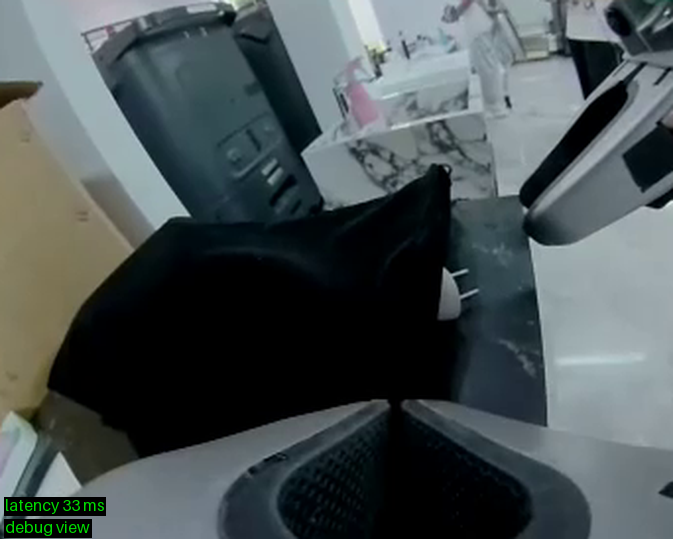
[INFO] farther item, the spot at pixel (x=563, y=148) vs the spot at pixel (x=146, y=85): spot at pixel (x=146, y=85)
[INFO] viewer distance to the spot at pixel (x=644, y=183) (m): 0.081
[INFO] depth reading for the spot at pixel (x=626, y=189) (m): 0.087
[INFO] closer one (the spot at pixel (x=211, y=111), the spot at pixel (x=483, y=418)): spot at pixel (x=483, y=418)
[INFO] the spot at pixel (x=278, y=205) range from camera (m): 1.094
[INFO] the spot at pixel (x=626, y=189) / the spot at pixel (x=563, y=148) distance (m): 0.073
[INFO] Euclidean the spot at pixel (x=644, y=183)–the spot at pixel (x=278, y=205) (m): 1.088
